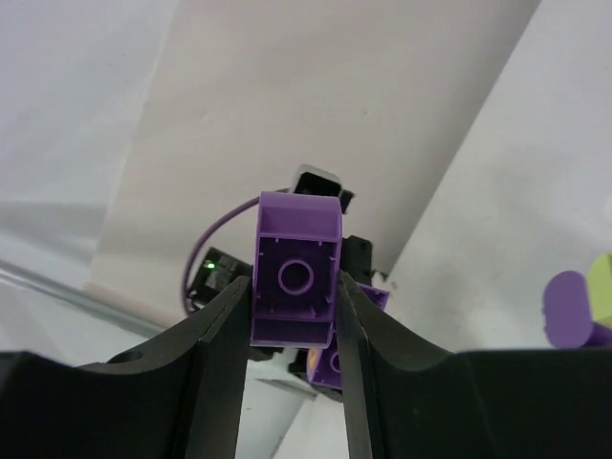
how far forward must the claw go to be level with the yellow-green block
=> 46 mm
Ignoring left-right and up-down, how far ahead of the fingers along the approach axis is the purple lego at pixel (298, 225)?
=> 11 mm
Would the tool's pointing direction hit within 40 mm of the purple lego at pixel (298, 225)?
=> yes
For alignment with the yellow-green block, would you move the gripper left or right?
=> right
